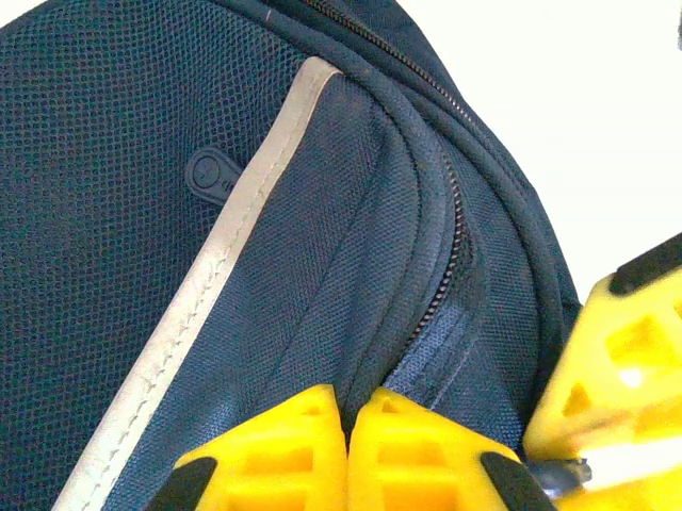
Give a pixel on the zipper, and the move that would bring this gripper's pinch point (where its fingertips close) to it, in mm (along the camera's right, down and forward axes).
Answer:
(453,250), offset (23, -36, 0)

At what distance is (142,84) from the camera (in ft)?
0.353

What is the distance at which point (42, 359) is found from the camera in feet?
0.337

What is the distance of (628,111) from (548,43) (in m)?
0.070

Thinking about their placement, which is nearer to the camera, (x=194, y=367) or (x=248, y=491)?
(x=248, y=491)

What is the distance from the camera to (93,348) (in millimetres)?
106

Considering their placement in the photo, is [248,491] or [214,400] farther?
[214,400]

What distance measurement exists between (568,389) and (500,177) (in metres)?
0.054

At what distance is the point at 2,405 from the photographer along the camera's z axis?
3.91 inches

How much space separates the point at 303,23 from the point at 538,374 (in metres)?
0.109

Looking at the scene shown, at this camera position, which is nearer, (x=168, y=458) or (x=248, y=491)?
(x=248, y=491)

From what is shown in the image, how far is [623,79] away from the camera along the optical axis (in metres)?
0.268

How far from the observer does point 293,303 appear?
103 mm

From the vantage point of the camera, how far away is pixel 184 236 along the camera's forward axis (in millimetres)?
110

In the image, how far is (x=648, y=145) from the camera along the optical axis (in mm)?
269

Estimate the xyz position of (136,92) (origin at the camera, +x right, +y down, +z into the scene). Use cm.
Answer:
(-5.3, -4.2, 10.8)

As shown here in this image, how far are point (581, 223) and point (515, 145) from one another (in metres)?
0.062

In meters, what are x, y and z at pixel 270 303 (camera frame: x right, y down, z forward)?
(-0.018, 0.012, 0.104)
